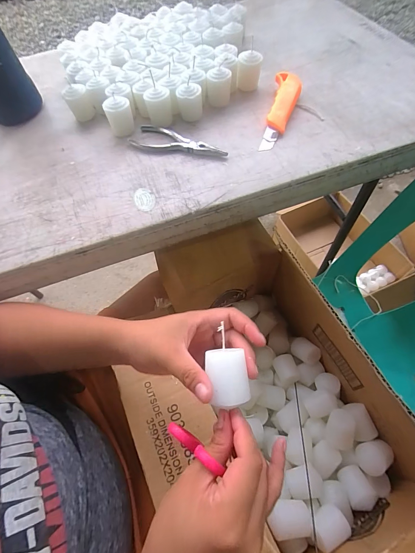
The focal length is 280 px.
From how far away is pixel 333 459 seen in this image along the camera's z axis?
392 millimetres

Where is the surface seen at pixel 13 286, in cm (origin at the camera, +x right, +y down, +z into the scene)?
(-23.7, 1.3, 34.1)

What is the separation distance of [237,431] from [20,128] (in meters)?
0.553

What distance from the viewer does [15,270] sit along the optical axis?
328 mm

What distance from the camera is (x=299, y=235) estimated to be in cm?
120.4

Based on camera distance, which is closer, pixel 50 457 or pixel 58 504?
pixel 58 504

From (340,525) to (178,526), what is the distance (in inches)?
10.69

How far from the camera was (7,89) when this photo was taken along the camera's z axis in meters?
0.431

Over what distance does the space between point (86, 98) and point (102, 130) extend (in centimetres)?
5.3

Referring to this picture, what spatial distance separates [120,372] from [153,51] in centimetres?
50.2

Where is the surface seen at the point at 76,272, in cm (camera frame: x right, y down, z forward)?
(-16.8, -0.5, 35.7)

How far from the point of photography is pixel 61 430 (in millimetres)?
308

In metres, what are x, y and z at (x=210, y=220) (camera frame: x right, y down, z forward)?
(0.004, -0.074, 0.364)

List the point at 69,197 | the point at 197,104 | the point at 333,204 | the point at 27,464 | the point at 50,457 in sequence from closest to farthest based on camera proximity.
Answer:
the point at 27,464 → the point at 50,457 → the point at 69,197 → the point at 197,104 → the point at 333,204

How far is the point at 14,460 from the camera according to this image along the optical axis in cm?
21.7

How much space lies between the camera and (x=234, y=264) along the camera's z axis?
45.6 centimetres

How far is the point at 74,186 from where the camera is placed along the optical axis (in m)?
0.381

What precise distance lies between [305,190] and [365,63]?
12.88 inches

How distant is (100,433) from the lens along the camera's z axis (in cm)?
35.1

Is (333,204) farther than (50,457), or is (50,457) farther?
(333,204)

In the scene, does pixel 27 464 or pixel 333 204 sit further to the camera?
pixel 333 204

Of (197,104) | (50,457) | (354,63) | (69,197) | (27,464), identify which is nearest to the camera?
(27,464)

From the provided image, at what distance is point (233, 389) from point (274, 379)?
305 mm
